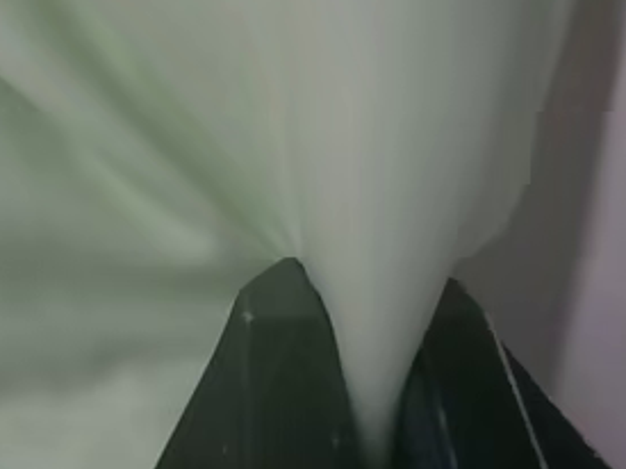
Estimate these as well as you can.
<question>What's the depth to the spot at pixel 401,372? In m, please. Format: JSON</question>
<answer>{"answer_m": 0.075}</answer>
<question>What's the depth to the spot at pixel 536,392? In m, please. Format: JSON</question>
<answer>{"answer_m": 0.073}</answer>
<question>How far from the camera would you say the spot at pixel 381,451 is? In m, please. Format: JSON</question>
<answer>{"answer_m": 0.072}</answer>
